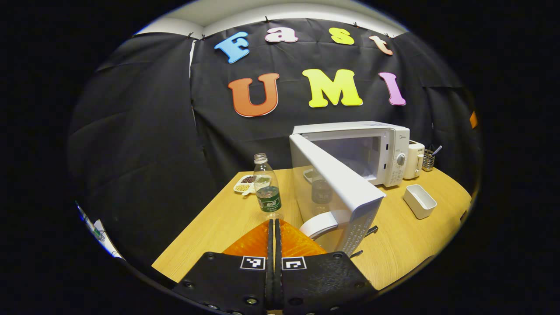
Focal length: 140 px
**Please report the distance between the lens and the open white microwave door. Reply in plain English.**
The camera is 103 millimeters from the open white microwave door.

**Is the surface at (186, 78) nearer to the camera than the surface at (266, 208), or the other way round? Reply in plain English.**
The surface at (266, 208) is nearer.

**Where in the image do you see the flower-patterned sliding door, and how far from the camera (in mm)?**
The camera can't see the flower-patterned sliding door from here.

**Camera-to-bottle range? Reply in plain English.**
Around 314 millimeters.

